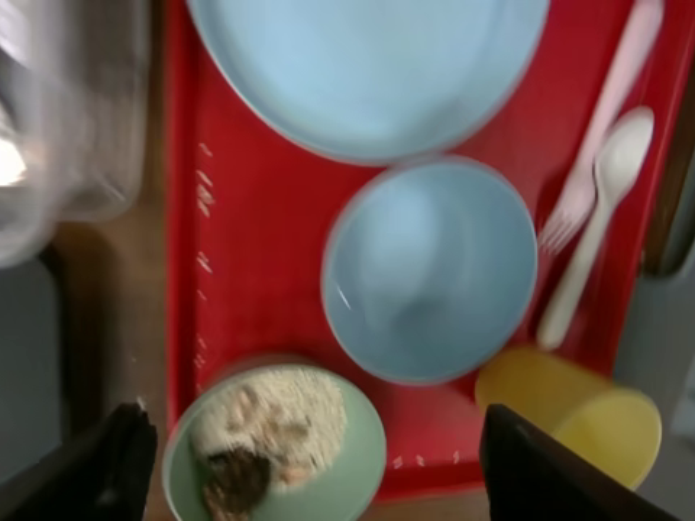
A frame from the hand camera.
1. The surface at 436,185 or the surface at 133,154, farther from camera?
Of the surface at 436,185 and the surface at 133,154, the more distant from the viewpoint is the surface at 436,185.
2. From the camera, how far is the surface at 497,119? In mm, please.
In camera coordinates, the surface at 497,119 has a depth of 283 mm.
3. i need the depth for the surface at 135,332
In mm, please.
The surface at 135,332 has a depth from the camera of 255 mm.
